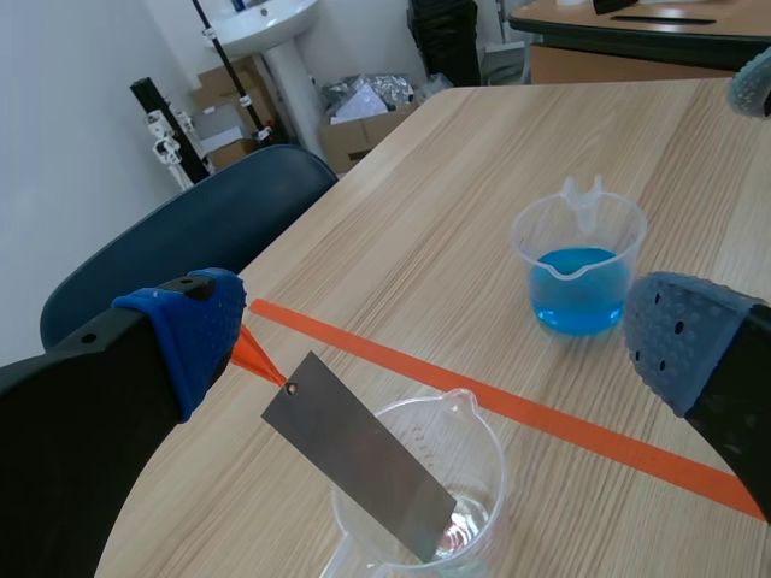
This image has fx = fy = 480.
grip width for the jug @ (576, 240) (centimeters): 9
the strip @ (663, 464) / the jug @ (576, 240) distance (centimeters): 19
